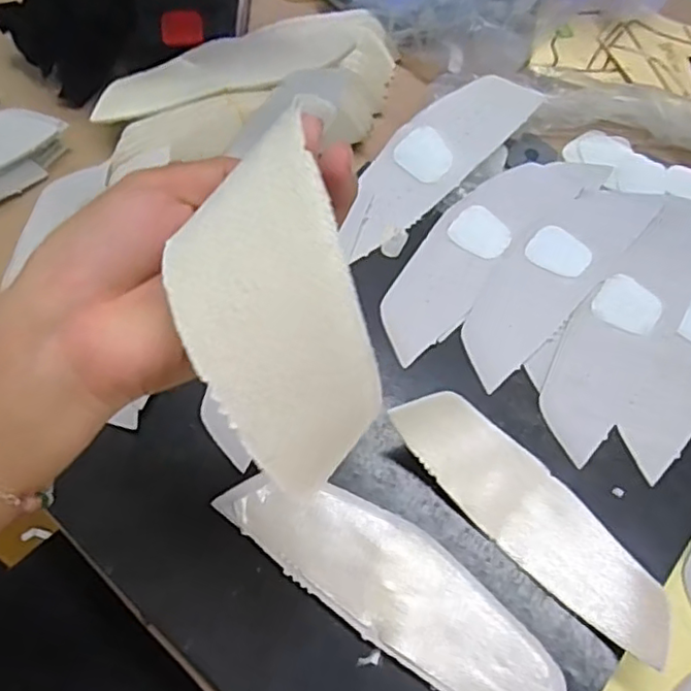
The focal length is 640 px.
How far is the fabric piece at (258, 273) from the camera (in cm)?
18.3
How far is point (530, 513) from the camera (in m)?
0.322
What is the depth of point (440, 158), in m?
0.439
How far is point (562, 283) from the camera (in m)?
0.409
